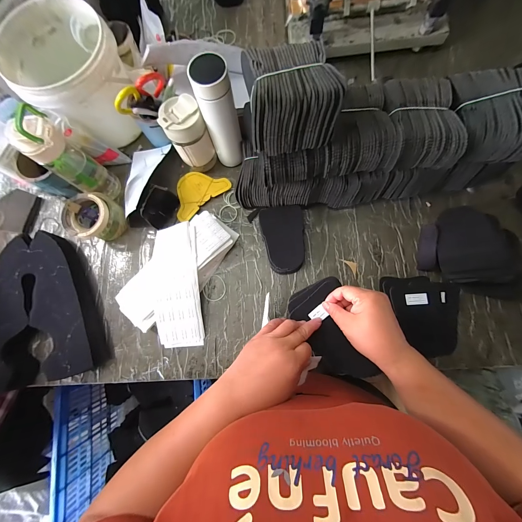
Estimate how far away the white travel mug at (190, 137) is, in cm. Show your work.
Edges: (170, 97), (203, 172)
Actual span: about 17.3 cm
Span in pixels = sqrt((203 - 170)^2 + (172 - 97)^2) = 82 px
Focal length: about 250 px
Depth = focal length * actual span / span in pixels = 250 * 17.3 / 82 = 52.7 cm
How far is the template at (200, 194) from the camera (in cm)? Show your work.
Edges: (177, 218), (229, 179)
Actual span: about 15.3 cm
Span in pixels = sqrt((229 - 177)^2 + (218 - 179)^2) = 65 px
Depth = focal length * actual span / span in pixels = 250 * 15.3 / 65 = 58.8 cm
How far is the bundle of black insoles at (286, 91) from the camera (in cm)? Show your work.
Edges: (294, 43), (294, 152)
Actual span: about 15.9 cm
Span in pixels = 152 - 43 = 109 px
Depth = focal length * actual span / span in pixels = 250 * 15.9 / 109 = 36.5 cm
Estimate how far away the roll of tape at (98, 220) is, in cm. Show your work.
Edges: (60, 217), (125, 217)
Actual span: about 14.5 cm
Span in pixels = 125 - 60 = 65 px
Depth = focal length * actual span / span in pixels = 250 * 14.5 / 65 = 55.8 cm
